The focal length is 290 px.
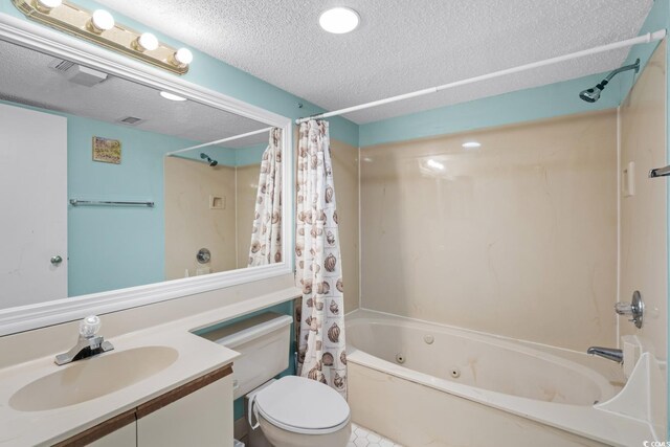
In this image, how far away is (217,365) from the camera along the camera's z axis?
1040mm

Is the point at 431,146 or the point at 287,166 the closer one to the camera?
the point at 287,166

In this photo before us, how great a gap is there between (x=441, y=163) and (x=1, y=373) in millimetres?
2678

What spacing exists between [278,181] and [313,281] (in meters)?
0.75

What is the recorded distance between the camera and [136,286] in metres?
1.31

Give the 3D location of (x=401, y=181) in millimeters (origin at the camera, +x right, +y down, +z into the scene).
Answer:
(612, -385, 2654)

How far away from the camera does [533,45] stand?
1.56 m

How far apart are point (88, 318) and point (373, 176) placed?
7.63 ft

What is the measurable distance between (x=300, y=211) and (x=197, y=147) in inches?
30.5

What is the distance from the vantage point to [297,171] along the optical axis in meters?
2.12

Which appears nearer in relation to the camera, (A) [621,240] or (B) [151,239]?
(B) [151,239]

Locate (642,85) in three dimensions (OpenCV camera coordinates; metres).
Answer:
(1.49, -0.67, 1.39)

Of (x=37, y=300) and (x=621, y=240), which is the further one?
(x=621, y=240)

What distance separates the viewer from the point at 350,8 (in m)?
1.26

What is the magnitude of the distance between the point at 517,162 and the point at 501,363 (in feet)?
4.84

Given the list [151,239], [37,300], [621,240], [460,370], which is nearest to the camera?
[37,300]

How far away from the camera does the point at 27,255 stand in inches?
41.9

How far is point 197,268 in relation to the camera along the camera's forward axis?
1580 mm

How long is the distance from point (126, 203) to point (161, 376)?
80 centimetres

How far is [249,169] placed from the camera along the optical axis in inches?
74.8

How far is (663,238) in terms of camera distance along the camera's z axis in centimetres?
113

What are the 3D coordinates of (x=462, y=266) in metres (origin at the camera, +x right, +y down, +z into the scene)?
(1.04, 0.35, 2.36)

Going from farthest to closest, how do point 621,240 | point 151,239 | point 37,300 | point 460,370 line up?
point 460,370
point 621,240
point 151,239
point 37,300
